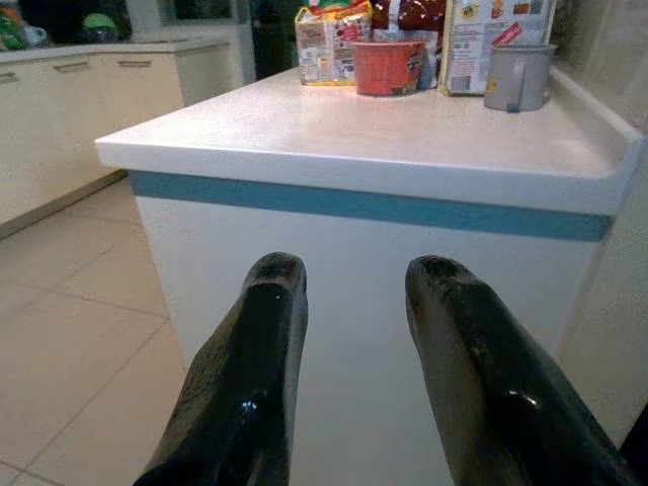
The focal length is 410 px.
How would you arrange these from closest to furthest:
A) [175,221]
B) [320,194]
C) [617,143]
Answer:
[617,143] → [320,194] → [175,221]

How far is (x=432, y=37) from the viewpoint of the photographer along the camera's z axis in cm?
70.5

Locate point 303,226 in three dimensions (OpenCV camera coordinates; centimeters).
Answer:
(-2.5, -1.5, 48.5)

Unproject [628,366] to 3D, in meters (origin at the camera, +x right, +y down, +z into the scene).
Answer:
(0.333, 0.139, 0.448)

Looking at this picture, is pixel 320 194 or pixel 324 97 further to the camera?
pixel 324 97

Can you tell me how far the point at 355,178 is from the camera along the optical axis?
42.1 cm

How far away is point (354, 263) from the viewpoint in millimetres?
491

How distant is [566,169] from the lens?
1.200 feet

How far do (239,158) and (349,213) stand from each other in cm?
13.6

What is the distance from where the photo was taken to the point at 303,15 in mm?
776

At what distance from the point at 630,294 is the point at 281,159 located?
37.5cm

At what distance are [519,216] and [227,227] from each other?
0.337 m

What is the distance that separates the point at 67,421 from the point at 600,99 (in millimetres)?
1291

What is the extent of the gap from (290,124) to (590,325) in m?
0.426

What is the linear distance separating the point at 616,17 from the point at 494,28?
203 millimetres

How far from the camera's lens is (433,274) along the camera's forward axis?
8.8 cm

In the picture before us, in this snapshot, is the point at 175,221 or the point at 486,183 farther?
the point at 175,221

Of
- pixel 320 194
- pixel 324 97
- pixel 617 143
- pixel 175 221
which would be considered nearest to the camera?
pixel 617 143

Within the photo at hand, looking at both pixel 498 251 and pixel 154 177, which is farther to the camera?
pixel 154 177

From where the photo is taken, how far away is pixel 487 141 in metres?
0.450

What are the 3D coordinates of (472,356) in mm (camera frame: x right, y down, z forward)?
(23, 18, 64)

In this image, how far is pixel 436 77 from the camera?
74.2cm

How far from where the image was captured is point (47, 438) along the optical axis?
1012 millimetres
